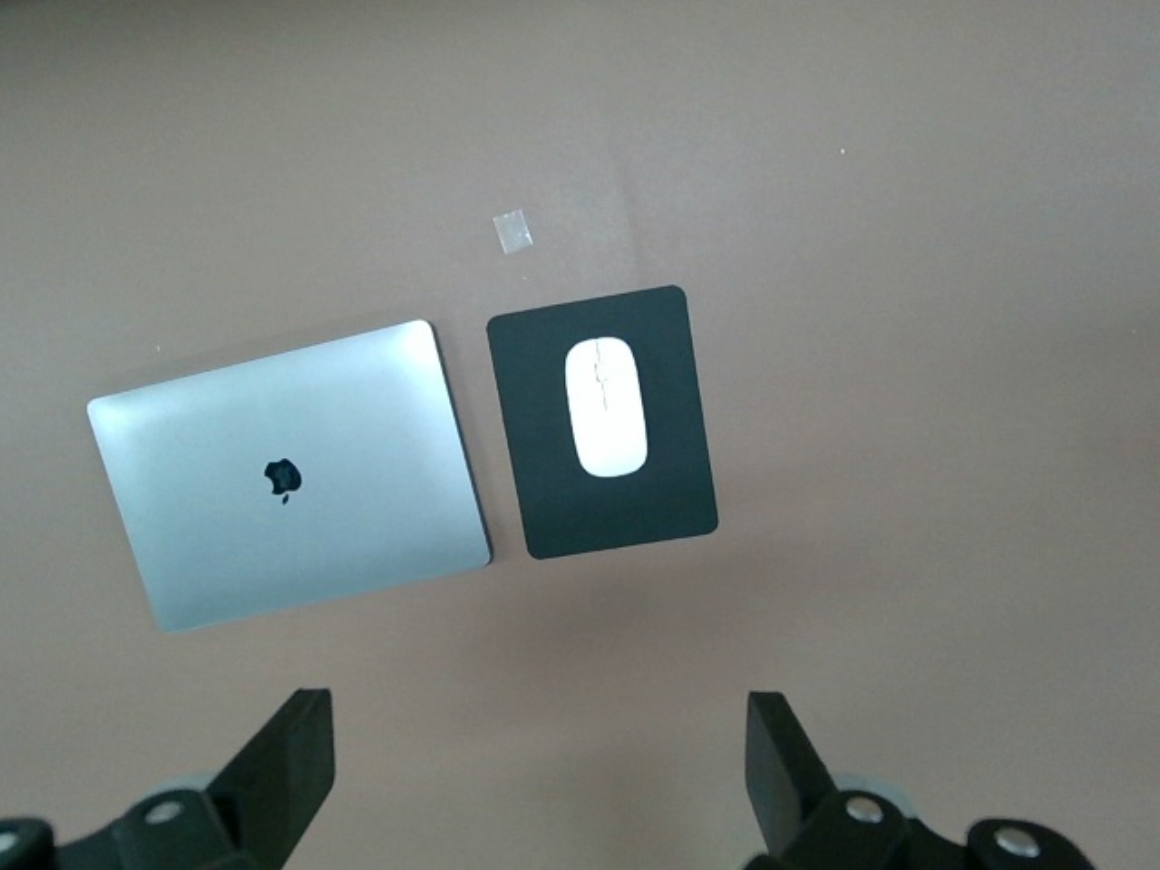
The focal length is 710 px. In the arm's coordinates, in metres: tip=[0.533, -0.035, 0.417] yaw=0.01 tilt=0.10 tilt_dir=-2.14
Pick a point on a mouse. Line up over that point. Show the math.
Mouse: at (606, 408)
Spot straight below the gripper: (600, 432)
Error right in the picture ≈ 0.005 m
Error up in the picture ≈ 0.019 m
Picture right, in the arm's axes = (cos(yaw), sin(yaw)) = (cos(0.01), sin(0.01)) = (1.000, 0.010)
Picture up, in the arm's axes = (-sin(yaw), cos(yaw)) = (-0.010, 1.000)
Move = error right · picture right + error up · picture up = 0.005 · (1.000, 0.010) + 0.019 · (-0.010, 1.000) = (0.005, 0.019) m
New position = tip + move = (0.533, -0.035) + (0.005, 0.019) = (0.538, -0.016) m
Length of the move = √(0.005² + 0.019²) = 0.01965 m
Lined up already (within 0.02 m)? 0.01965 < 0.02, so yes
